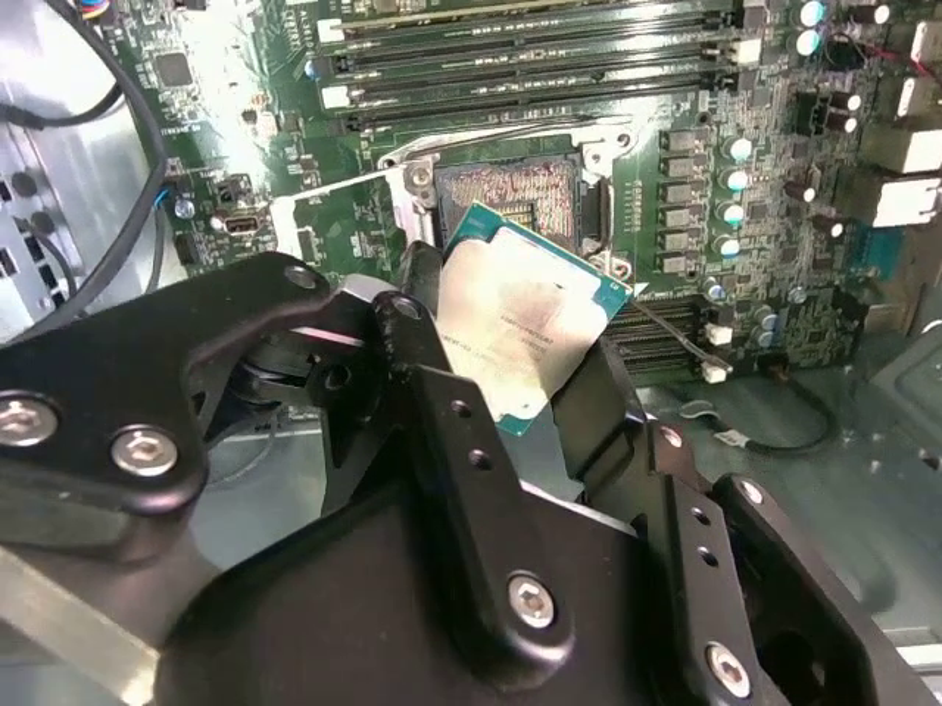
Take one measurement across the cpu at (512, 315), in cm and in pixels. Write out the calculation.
Actual size ≈ 4.3 cm
Edge pixels: (445, 261), (576, 366)
Size in pixels = √((576 - 445)² + (366 - 261)²) = 168 px
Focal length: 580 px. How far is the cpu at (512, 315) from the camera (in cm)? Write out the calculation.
Depth = focal length × actual size / size in pixels = 580 × 4.3 / 168 = 14.8 cm
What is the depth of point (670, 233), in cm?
24.7
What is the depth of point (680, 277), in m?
0.262
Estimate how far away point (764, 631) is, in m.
0.097
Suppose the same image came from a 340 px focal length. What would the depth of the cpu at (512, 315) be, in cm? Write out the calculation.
Depth = focal length × actual size / size in pixels = 340 × 4.3 / 168 = 8.7 cm
